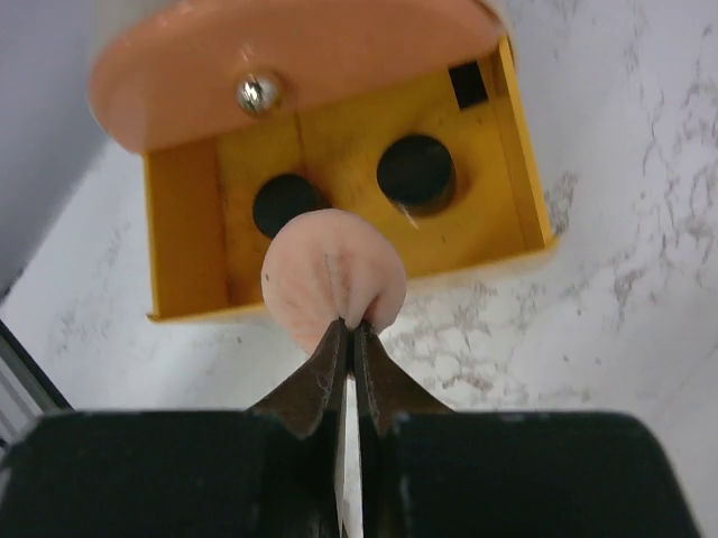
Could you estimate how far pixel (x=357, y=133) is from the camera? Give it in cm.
I'd say 31 centimetres.

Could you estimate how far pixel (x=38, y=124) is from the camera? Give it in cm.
I'd say 53 centimetres.

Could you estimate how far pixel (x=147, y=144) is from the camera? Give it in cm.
I'd say 25 centimetres.

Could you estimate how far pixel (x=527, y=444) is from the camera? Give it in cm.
I'd say 3 centimetres.

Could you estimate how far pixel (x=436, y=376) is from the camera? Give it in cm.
I'd say 37 centimetres.

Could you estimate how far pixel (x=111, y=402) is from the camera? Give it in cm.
I'd say 46 centimetres.

